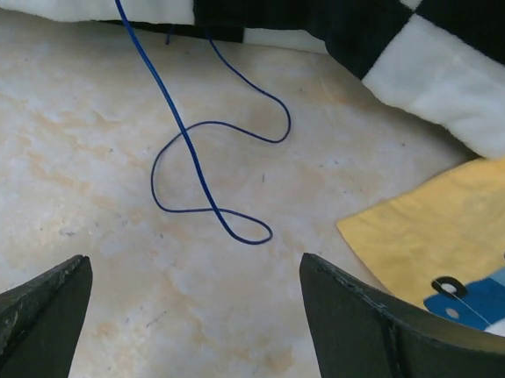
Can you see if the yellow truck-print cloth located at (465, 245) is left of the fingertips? No.
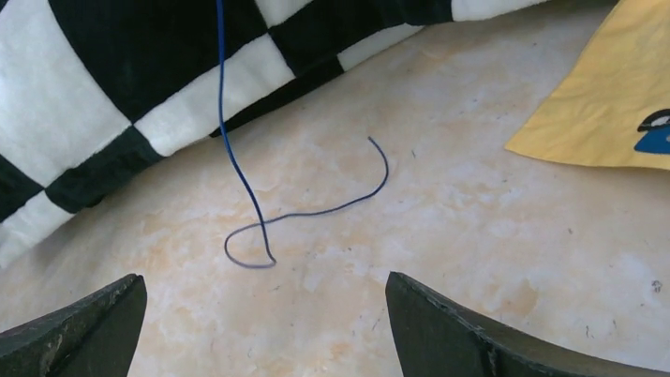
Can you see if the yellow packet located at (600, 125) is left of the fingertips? No.
